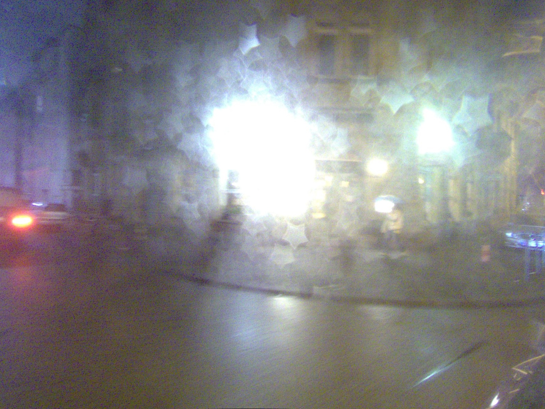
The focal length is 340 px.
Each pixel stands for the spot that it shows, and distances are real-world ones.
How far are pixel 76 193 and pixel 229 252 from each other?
21316 millimetres

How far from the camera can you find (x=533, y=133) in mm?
55624

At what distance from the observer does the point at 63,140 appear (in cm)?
2727

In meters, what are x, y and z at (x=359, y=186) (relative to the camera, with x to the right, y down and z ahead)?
(3.09, -0.62, 12.26)

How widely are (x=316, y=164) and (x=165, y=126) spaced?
835 cm

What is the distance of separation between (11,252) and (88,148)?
13.7 meters

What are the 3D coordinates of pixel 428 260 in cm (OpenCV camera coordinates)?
(416, 145, 937)

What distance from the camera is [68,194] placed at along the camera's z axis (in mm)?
26490

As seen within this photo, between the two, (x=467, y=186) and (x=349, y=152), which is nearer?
(x=349, y=152)

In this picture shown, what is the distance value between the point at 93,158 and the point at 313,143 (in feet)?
54.1

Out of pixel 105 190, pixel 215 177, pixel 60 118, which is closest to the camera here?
pixel 215 177

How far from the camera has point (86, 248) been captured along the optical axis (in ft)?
35.3

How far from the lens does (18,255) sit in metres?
8.83

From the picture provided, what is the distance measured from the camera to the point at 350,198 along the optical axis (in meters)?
12.4

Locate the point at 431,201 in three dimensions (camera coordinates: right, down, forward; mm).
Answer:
(6477, -107, 14228)

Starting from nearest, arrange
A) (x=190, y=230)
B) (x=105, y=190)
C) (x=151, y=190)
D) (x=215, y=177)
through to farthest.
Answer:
(x=215, y=177), (x=190, y=230), (x=151, y=190), (x=105, y=190)

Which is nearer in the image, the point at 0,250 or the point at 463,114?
the point at 0,250

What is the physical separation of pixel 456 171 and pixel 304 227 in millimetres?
9267

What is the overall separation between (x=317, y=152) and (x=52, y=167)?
27.5m

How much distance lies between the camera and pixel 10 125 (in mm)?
42161

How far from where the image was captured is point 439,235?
13.8m

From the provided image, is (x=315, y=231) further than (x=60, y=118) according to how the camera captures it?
No

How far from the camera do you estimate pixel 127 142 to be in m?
19.2
